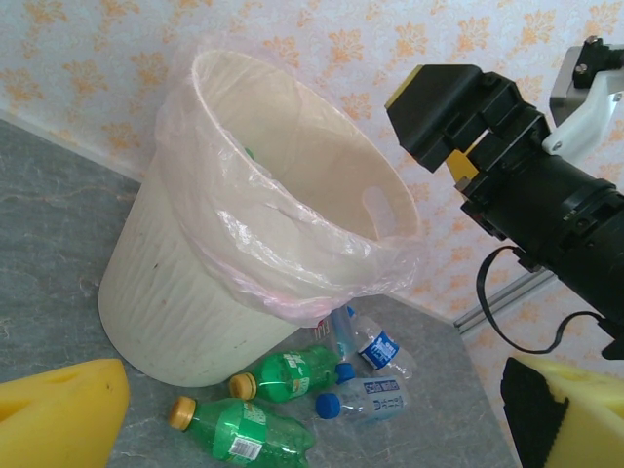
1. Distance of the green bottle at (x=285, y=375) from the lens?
around 47.5 cm
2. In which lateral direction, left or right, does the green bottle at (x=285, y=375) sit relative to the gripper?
left
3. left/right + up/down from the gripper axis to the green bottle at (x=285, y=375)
left: 3.3 cm, then down: 29.2 cm
